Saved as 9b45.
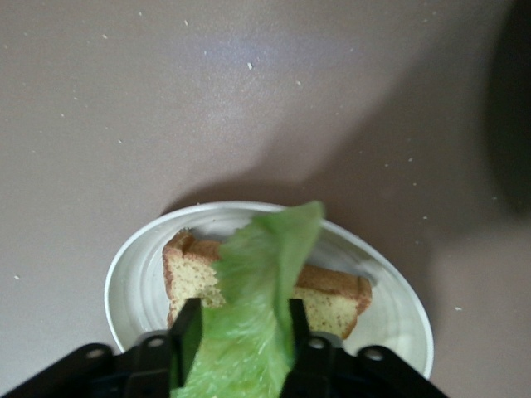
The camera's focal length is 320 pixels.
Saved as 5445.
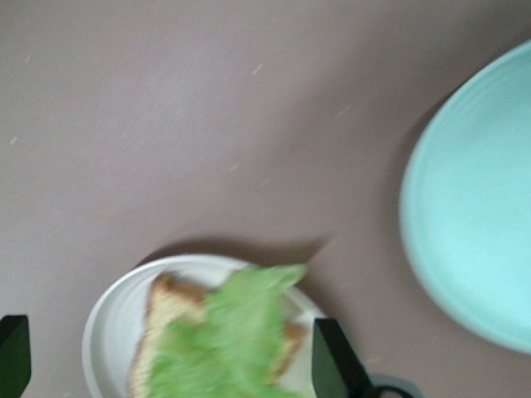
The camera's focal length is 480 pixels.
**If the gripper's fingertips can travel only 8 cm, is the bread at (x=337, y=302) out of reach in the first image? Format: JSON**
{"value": false}

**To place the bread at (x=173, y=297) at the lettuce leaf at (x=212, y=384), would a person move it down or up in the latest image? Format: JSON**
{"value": "down"}

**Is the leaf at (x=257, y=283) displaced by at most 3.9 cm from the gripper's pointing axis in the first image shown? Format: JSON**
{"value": true}

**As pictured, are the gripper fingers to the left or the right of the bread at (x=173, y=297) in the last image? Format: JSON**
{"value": "right"}

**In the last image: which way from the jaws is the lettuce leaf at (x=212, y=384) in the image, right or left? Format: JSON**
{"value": "right"}

